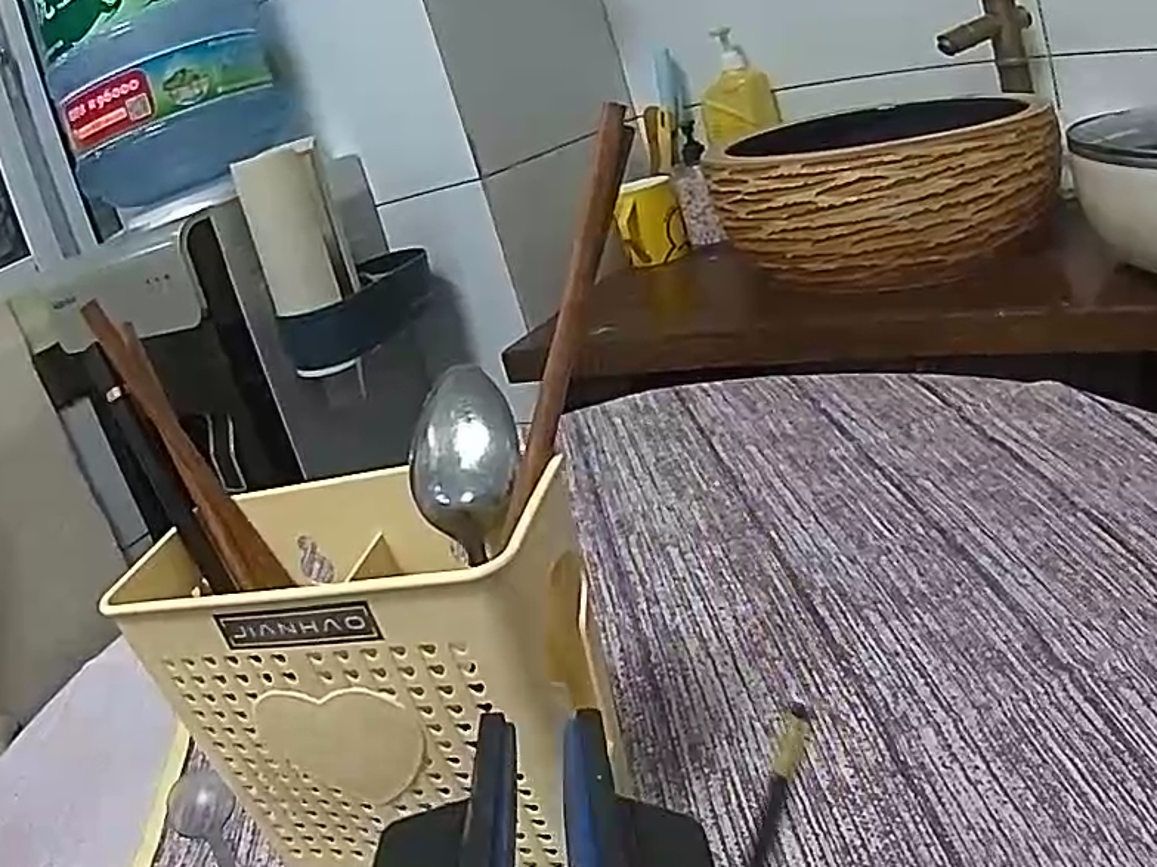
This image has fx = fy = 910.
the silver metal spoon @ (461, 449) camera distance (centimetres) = 27.7
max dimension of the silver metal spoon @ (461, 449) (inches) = 2.0
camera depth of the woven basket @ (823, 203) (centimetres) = 74.2
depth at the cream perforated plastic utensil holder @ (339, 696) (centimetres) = 25.1
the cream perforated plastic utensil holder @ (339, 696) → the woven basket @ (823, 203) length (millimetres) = 664
